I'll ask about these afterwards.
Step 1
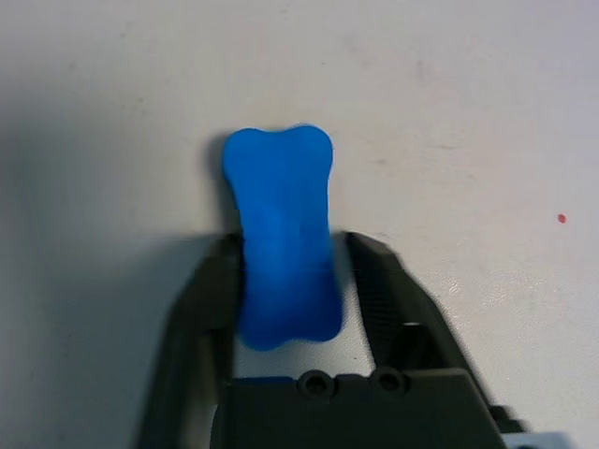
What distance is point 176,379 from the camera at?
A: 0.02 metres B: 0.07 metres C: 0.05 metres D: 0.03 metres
B
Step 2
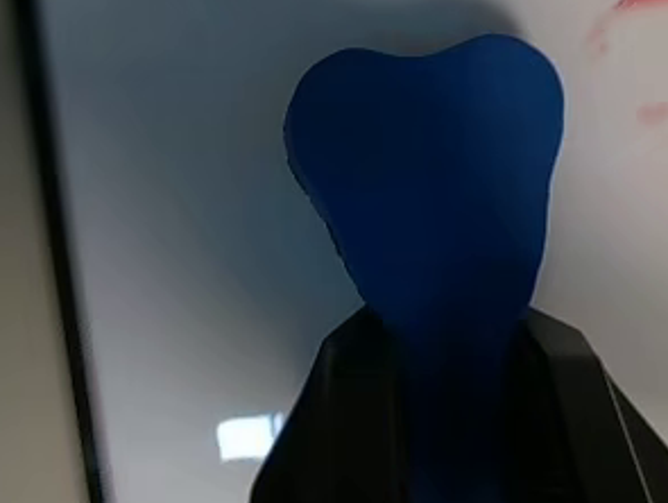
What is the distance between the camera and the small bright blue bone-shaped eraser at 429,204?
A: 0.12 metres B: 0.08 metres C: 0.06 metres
A
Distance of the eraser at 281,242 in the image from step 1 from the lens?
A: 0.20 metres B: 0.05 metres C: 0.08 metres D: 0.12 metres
D
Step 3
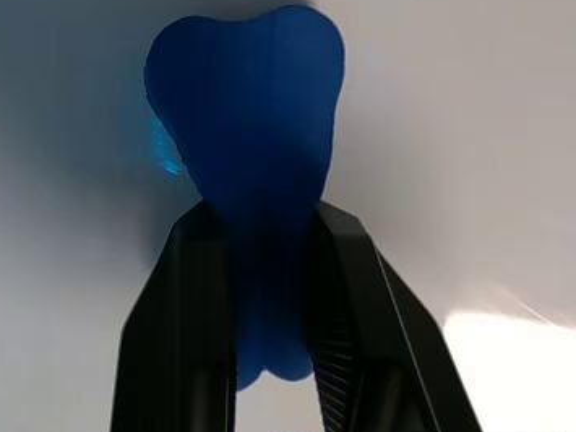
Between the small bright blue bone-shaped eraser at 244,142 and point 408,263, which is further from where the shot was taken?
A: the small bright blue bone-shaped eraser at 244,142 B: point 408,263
B
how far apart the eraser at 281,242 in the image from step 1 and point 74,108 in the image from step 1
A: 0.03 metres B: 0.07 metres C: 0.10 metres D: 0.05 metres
C
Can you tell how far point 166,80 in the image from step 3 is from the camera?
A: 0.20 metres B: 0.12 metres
B
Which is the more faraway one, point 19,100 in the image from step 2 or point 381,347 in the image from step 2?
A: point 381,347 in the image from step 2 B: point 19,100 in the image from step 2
B
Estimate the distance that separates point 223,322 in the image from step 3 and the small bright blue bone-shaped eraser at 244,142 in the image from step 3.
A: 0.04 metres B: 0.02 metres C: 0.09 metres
A
